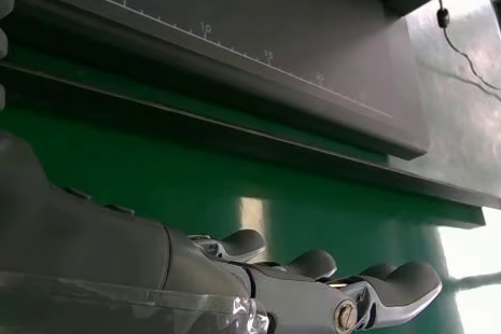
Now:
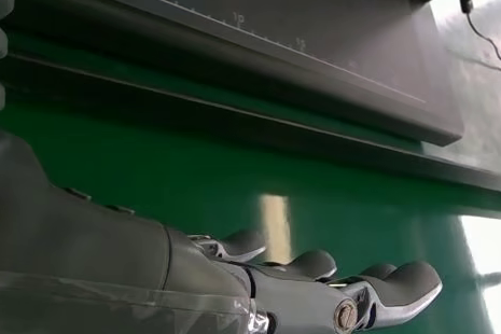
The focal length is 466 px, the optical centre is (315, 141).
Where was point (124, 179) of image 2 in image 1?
[84, 180]
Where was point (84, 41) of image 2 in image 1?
[47, 46]
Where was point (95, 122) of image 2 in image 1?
[58, 122]
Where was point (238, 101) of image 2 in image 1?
[203, 110]
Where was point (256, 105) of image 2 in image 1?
[222, 113]
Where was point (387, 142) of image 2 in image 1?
[353, 154]
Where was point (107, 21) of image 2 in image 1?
[70, 28]
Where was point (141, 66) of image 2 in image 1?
[105, 71]
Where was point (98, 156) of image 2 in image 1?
[59, 157]
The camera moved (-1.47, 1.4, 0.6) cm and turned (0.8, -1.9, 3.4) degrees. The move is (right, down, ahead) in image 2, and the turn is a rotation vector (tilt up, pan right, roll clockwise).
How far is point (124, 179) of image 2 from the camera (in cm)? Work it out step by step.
Same point in image 1: (84, 180)
Lens distortion: small
With the camera's turn undone = (84, 180) rotated by (-0.8, 1.9, -3.4) degrees = (105, 199)
Parallax in y = 199 - 179 = 20 px
Pixels from centre = 199 - 141 = 58 px
Depth = (focal length * move down - pixels from centre * move ahead) / parallax = (466 * 1.4 - 58 * 0.6) / 20 = (652.4 - 34.8) / 20 = 617.6 / 20 = 30.9 cm
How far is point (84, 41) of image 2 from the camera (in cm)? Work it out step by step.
Same point in image 1: (47, 46)
Lens distortion: small
With the camera's turn undone = (47, 46) rotated by (-0.8, 1.9, -3.4) degrees = (63, 70)
Parallax in y = 70 - 41 = 29 px
Pixels from centre = 70 - 141 = -71 px
Depth = (focal length * move down - pixels from centre * move ahead) / parallax = (466 * 1.4 - (-71) * 0.6) / 29 = (652.4 - (-42.6)) / 29 = 695 / 29 = 24.0 cm
